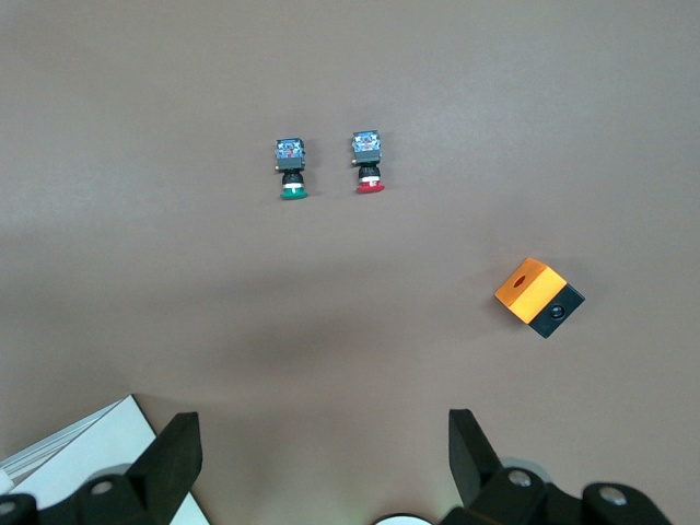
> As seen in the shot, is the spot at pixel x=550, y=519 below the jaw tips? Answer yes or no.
Yes.
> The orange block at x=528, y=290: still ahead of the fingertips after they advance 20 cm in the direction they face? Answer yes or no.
yes
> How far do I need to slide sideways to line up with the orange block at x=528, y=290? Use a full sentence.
I need to move sideways to line up with the orange block at x=528, y=290, and the move is 23.6 cm to the right.
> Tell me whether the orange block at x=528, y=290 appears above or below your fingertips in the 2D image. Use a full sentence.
In the 2D image, the orange block at x=528, y=290 is above the fingertips.
